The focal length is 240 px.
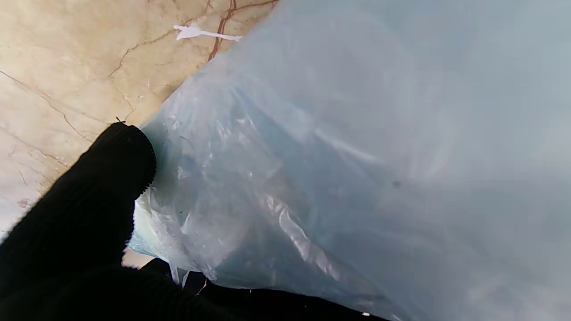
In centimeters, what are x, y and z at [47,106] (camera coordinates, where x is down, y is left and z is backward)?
(-3.9, 14.4, -14.9)

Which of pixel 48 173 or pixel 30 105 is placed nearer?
pixel 30 105

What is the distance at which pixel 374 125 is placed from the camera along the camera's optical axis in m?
0.094

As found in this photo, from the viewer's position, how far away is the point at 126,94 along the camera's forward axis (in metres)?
0.138

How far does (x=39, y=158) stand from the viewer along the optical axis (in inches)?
8.57

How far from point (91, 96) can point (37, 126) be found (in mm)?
71

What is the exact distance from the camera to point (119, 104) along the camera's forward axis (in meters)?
0.147

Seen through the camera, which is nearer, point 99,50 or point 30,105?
point 99,50

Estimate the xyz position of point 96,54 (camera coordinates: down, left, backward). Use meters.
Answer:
(-0.053, 0.086, -0.113)

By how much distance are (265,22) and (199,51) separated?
0.034 m

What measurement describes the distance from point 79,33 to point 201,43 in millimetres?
52

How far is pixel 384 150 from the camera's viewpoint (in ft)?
0.312

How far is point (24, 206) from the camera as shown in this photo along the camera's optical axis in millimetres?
371

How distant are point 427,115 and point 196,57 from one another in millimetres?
101

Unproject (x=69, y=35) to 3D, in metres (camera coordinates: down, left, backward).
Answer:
(-0.057, 0.091, -0.104)

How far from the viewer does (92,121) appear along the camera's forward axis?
0.533ft

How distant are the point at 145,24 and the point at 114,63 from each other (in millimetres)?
32

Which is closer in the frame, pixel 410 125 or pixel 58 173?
pixel 410 125

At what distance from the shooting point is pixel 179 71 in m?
0.122

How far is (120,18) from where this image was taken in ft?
0.316

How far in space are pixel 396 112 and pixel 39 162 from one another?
302 mm

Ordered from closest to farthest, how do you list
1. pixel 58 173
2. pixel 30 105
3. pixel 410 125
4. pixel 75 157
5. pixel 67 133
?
pixel 410 125, pixel 30 105, pixel 67 133, pixel 75 157, pixel 58 173

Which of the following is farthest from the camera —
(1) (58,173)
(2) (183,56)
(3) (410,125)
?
(1) (58,173)
